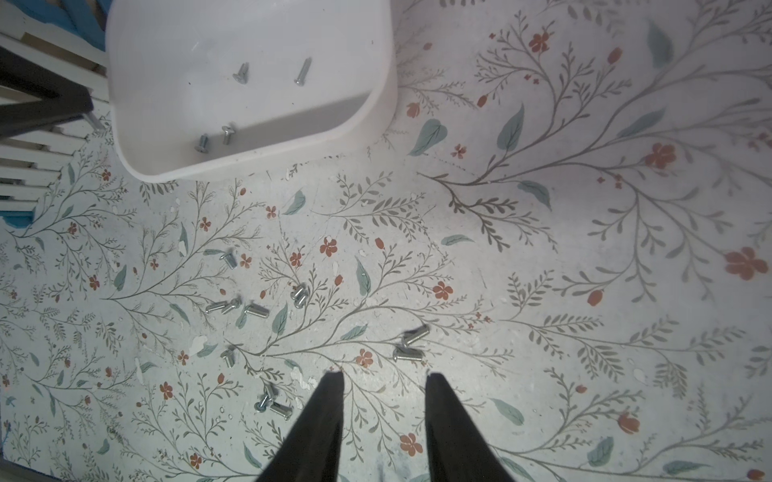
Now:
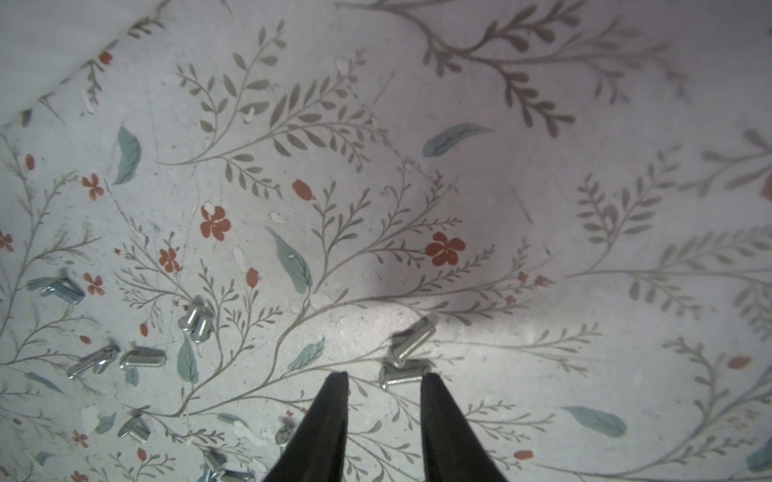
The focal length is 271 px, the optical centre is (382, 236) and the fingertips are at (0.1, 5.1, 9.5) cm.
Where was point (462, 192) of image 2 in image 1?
[456, 265]
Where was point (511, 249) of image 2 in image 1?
[474, 299]
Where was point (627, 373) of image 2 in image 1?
[526, 383]
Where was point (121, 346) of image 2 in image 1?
[243, 301]
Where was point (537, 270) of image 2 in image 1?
[486, 313]
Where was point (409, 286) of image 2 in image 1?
[420, 306]
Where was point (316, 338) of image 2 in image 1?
[363, 323]
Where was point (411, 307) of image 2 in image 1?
[419, 317]
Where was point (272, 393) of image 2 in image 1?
[325, 352]
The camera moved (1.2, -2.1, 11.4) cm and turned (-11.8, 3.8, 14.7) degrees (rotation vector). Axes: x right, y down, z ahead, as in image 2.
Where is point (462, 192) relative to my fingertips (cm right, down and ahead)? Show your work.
Same point in image 1: (456, 265)
Lens distortion: small
Without the rotation = (456, 265) rotated by (11.8, -3.8, -14.7) degrees = (435, 192)
Parallax in x = 435 - 462 = -27 px
Pixels from centre = 435 - 382 = 53 px
Depth = (focal length × move right - pixels from centre × move ahead) / parallax = (271 × 1.2 - 53 × 11.4) / (-27) = (325.2 - 604.2) / (-27) = -279 / (-27) = 10.3 cm
Right of the camera ≈ 3.1 cm
Down from the camera ≈ -1.5 cm
Offset = (right, down, depth) - fingertips = (3.1, -1.5, 10.3) - (0.1, 5.1, 9.5) = (3.0, -6.6, 0.8) cm
Would the fingertips close on that exact spot? no
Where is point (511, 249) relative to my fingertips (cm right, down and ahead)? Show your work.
Same point in image 1: (474, 299)
Lens distortion: small
Without the rotation = (474, 299) rotated by (11.8, -3.8, -14.7) degrees = (459, 220)
Parallax in x = 459 - 511 = -52 px
Pixels from centre = 459 - 382 = 77 px
Depth = (focal length × move right - pixels from centre × move ahead) / parallax = (271 × 1.2 - 77 × 11.4) / (-52) = (325.2 - 877.8) / (-52) = -552.6 / (-52) = 10.6 cm
Right of the camera = (x - centre x) × depth / focal length = (511 - 382) × 10.6 / 271 = 5.0 cm
Down from the camera = (y - centre y) × depth / focal length = (249 - 236) × 10.6 / 271 = 0.5 cm
Offset = (right, down, depth) - fingertips = (5.0, 0.5, 10.6) - (0.1, 5.1, 9.5) = (4.9, -4.6, 1.1) cm
Would the fingertips close on that exact spot? no
